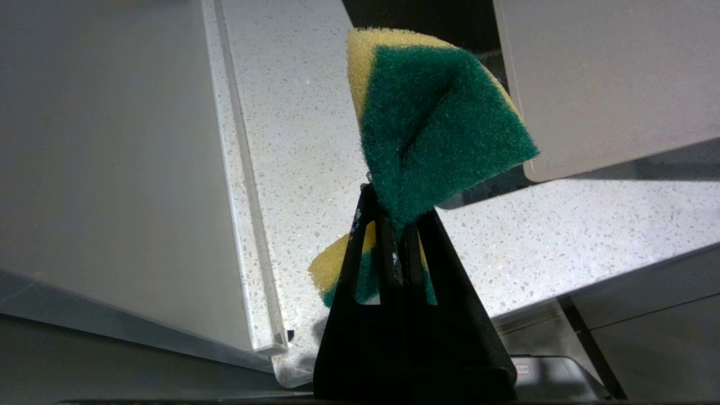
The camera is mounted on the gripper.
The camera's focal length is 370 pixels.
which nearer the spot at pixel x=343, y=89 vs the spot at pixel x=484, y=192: The spot at pixel x=484, y=192.
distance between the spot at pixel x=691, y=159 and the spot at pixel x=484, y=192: 20.6 cm.
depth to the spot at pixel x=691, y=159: 35.1 cm.
